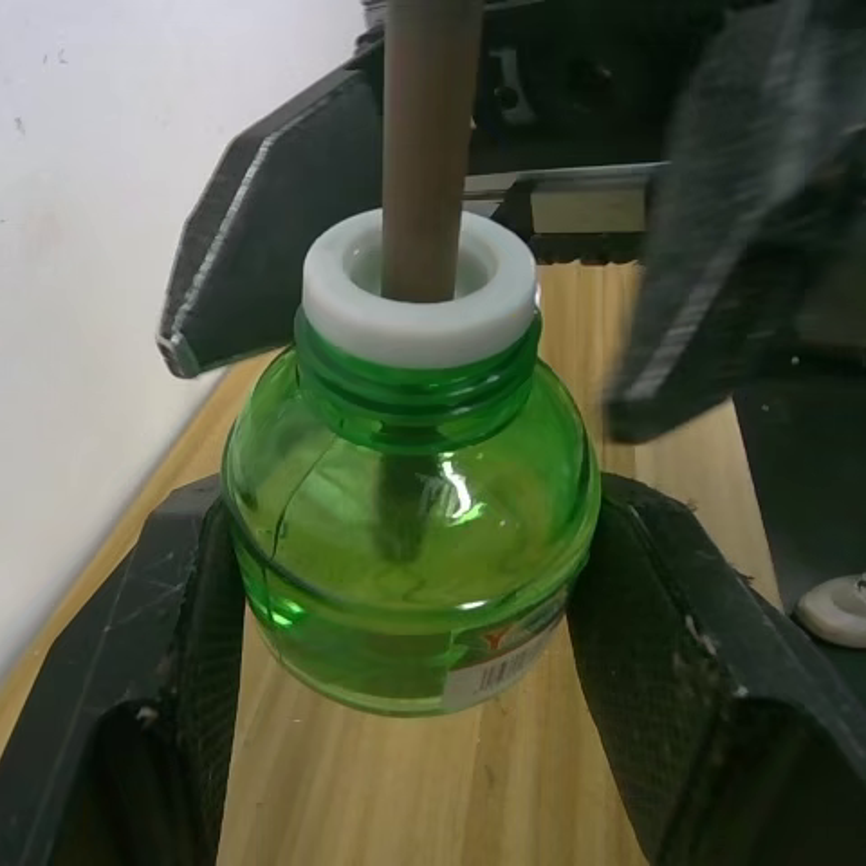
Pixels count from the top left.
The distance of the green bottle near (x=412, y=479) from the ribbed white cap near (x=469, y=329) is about 0.6 inches.
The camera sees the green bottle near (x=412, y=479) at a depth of 2.7 inches.
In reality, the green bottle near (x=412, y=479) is 1.5 inches wide.
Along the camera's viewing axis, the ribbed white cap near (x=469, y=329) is 2.3 inches out.
